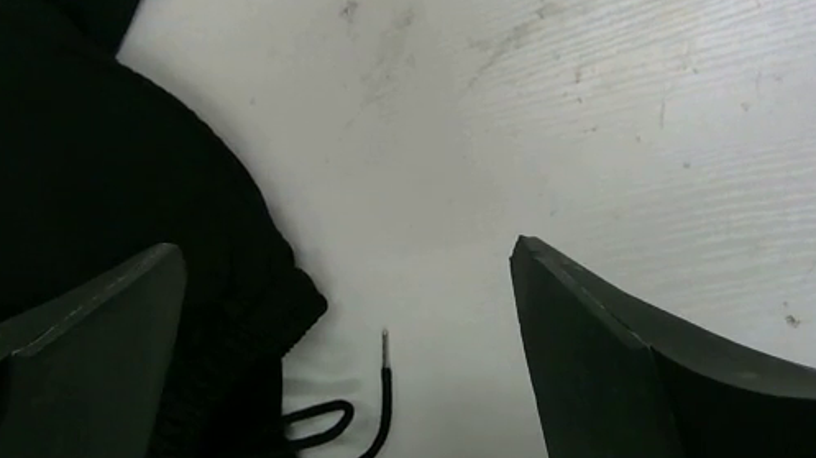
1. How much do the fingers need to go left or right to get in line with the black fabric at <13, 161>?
Left by 20.3 centimetres
